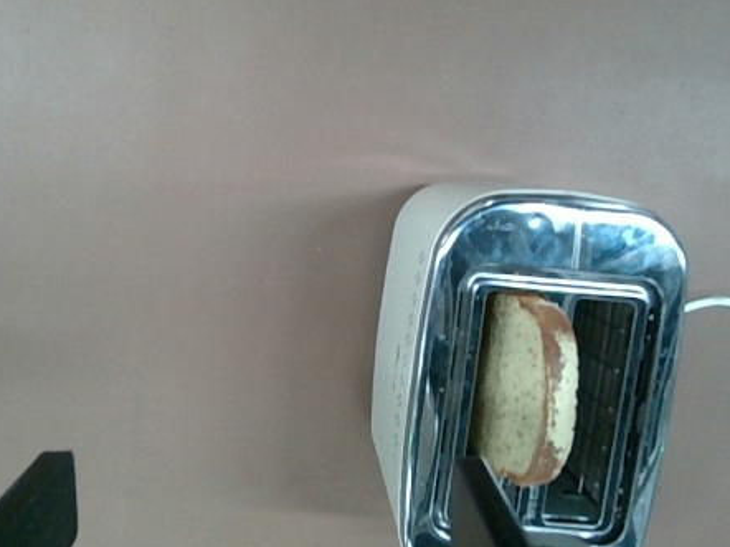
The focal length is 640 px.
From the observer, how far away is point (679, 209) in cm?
56.3

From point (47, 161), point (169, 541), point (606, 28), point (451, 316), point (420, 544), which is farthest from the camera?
point (169, 541)

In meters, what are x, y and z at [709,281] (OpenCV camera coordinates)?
(0.296, 0.006, 0.576)

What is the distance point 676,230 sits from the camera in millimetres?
566

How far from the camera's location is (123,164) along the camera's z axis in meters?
0.50

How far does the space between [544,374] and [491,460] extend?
7.3cm

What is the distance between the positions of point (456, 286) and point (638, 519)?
0.601 feet

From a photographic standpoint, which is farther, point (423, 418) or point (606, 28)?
point (606, 28)

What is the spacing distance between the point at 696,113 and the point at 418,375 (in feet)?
1.17

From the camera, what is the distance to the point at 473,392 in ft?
1.24

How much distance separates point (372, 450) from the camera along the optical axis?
1.870 feet

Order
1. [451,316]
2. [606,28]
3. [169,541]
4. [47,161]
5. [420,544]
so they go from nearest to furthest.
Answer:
[451,316]
[420,544]
[47,161]
[606,28]
[169,541]

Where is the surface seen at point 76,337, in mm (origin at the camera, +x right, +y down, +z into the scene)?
(-244, 55, 524)

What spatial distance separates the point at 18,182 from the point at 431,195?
0.33 m

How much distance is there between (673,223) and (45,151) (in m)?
0.53

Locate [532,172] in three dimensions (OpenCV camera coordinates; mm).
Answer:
(139, -85, 543)

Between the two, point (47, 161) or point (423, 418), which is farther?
point (47, 161)

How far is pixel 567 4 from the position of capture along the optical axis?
52.2cm

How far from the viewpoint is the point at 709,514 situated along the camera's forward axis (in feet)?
2.01

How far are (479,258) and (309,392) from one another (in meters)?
0.25

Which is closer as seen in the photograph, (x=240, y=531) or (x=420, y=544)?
(x=420, y=544)

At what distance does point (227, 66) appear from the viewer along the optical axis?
50.0 centimetres

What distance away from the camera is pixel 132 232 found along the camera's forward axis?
0.52m
